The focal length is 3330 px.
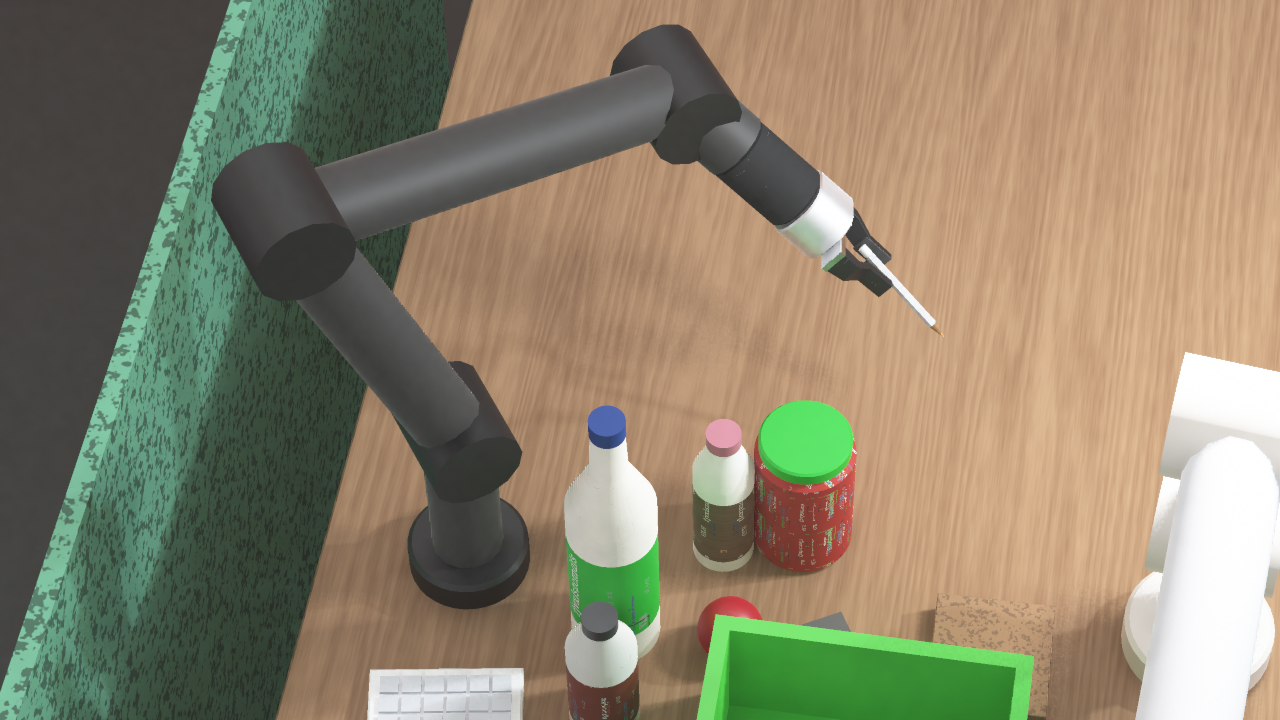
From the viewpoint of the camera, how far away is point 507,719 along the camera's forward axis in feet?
9.117

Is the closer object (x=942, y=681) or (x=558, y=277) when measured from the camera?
(x=942, y=681)

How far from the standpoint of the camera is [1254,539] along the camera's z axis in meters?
2.407

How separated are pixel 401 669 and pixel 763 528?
1.087 feet

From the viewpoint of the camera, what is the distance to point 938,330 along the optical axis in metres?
2.873

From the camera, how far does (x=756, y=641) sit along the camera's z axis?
271.3 cm

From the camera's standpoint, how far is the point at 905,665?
270.4 centimetres

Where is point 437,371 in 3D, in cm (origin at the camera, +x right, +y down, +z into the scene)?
(-16.0, 0.9, 263.1)

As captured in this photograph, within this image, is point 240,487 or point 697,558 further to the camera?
point 240,487

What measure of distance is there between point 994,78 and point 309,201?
39.86 inches

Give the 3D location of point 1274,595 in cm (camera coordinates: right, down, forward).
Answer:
(54.5, 20.2, 285.9)

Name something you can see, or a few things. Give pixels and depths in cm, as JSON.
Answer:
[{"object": "pencil", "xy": [901, 290], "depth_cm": 286.6}]

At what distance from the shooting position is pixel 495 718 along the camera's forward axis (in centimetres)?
278.0

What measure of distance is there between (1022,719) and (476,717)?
0.460 meters

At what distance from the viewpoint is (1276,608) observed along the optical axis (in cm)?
285.1

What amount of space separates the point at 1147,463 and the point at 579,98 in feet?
2.129

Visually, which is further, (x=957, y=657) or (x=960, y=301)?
(x=960, y=301)

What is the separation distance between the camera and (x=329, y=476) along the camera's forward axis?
3.757 m
